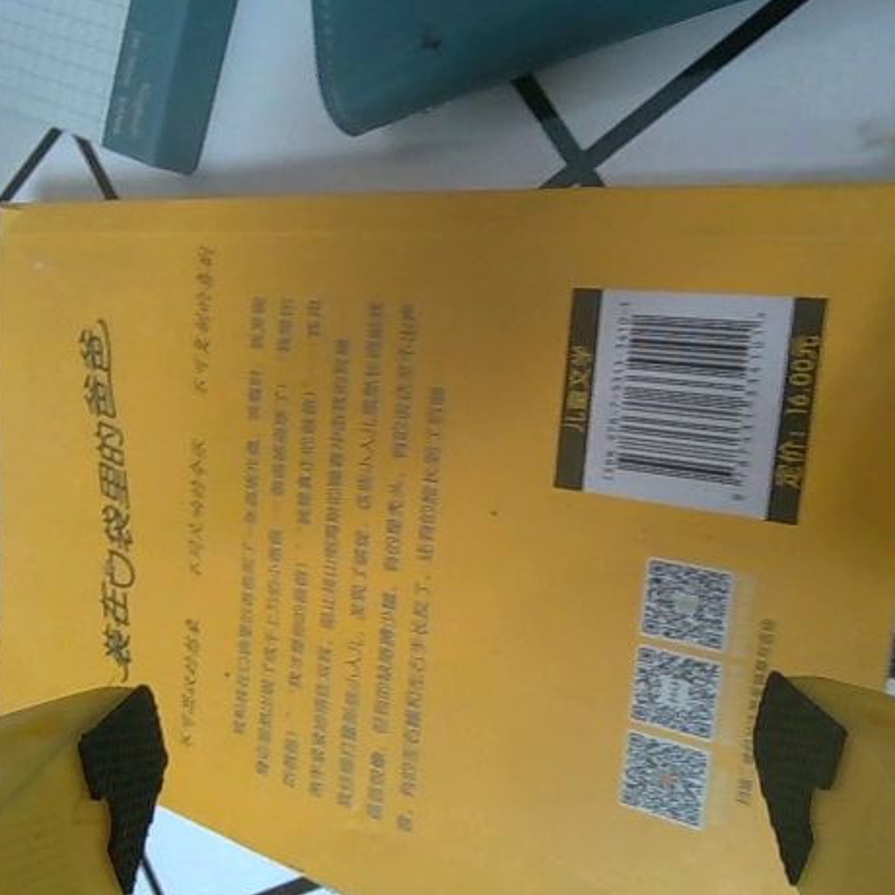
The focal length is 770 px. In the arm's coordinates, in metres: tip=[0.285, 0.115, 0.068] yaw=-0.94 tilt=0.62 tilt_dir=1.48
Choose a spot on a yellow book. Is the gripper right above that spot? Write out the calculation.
Yellow book: pixel (405, 551)
Where the gripper would land: (583, 618)
Offset right in the image ≈ -0.036 m
Offset up in the image ≈ 0.009 m
Image right, in the arm's axes = (cos(yaw), sin(yaw)) = (cos(-0.94), sin(-0.94)) = (0.590, -0.808)
Image up, in the arm's axes = (-sin(yaw), cos(yaw)) = (0.808, 0.590)
Move = offset right · image right + offset up · image up = -0.036 · (0.590, -0.808) + 0.009 · (0.808, 0.590) = (-0.014, 0.034) m
Goal = tip + move = (0.285, 0.115) + (-0.014, 0.034) = (0.271, 0.149) m
Distance to move = √((-0.014)² + 0.034²) = 0.037 m
Lined up (within 0.02 m)? 0.037 ≥ 0.02, so no
